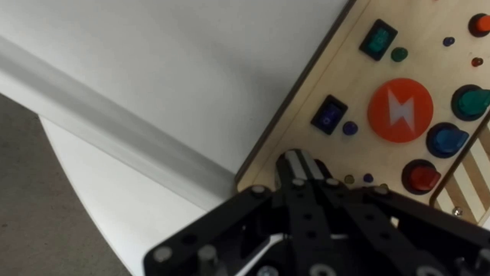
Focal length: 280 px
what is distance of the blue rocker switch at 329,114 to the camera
171 mm.
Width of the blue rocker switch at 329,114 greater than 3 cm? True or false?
False.
